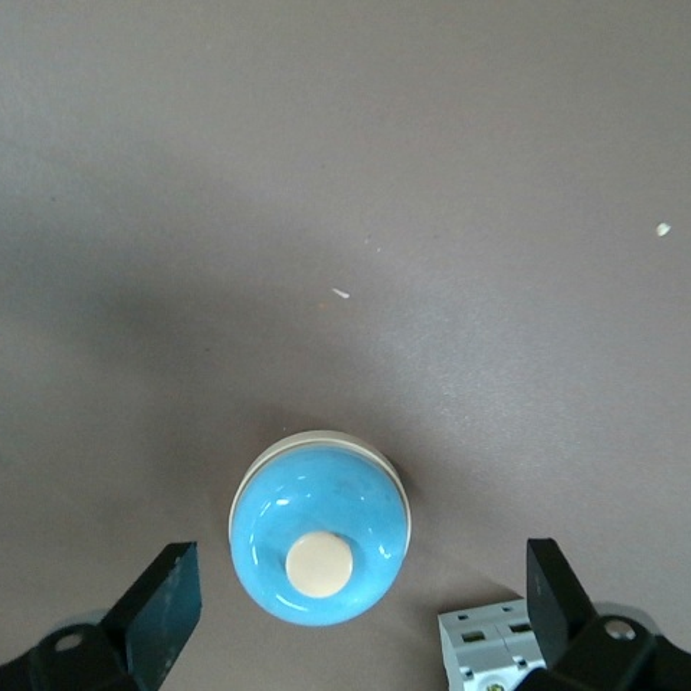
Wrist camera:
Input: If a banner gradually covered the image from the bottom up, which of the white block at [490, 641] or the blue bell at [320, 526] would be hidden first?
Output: the white block
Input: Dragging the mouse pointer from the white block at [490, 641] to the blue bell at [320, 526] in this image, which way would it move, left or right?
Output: left
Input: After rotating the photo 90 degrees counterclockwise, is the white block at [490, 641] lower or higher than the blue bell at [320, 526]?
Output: higher
